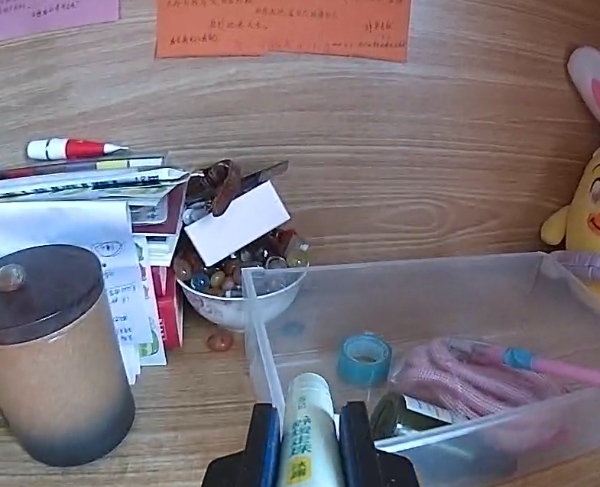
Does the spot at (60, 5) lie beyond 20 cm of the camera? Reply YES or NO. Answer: YES.
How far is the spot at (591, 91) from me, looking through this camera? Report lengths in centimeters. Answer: Approx. 39.4 cm.
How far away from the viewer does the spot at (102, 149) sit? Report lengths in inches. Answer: Approx. 13.6 in.
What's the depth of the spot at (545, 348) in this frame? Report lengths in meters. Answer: Approx. 0.361 m.
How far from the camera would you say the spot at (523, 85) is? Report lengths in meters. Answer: Approx. 0.410 m.
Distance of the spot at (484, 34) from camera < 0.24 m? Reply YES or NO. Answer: NO.
